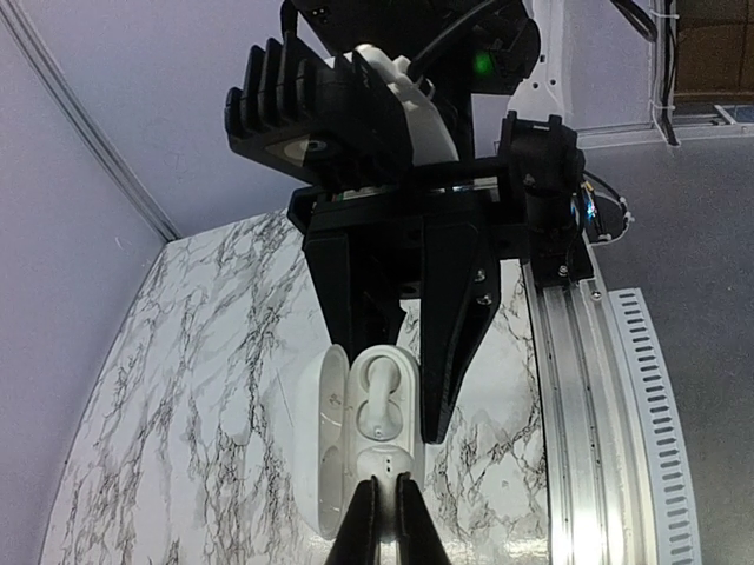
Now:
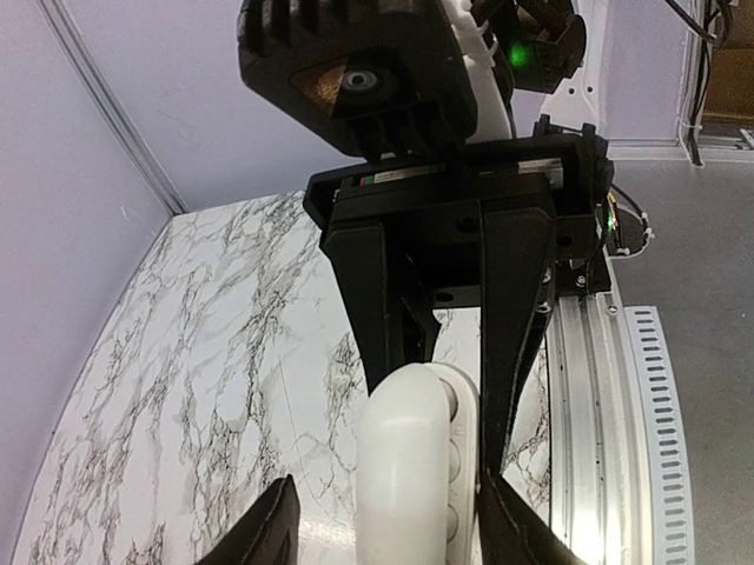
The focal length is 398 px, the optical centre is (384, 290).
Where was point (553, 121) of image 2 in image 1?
[520, 116]
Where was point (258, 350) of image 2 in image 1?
[256, 365]
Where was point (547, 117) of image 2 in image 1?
[514, 113]
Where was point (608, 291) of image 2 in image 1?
[591, 277]
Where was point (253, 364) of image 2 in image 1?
[253, 379]
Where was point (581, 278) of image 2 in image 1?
[563, 267]
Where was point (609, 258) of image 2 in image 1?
[590, 245]
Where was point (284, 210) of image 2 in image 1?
[273, 228]
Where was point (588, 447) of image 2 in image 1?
[582, 432]
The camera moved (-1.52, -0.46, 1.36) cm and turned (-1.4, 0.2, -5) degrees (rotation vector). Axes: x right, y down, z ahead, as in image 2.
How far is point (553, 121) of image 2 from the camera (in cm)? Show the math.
Same point in image 1: (520, 116)
Lens distortion: too large to triangulate
Depth by eye ≈ 33.8 cm
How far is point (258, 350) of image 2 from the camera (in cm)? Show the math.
Same point in image 1: (256, 365)
Lens distortion: small
Corrected for the turn = (256, 365) rotated by (1.4, -0.2, 5) degrees = (249, 344)
Shift in x = 249 − 258 = -9 px, too small to triangulate
Depth by eye ≈ 46.3 cm
